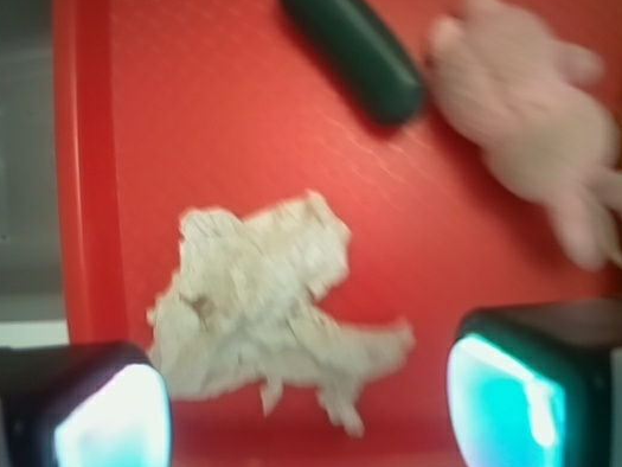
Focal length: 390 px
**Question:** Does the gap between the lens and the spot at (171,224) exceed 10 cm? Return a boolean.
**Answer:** true

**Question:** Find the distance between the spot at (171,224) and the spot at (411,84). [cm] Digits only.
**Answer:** 11.3

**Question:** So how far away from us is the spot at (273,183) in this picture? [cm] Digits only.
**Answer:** 16.5

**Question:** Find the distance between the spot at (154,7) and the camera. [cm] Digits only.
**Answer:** 16.6

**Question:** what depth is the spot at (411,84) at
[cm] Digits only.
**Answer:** 14.4

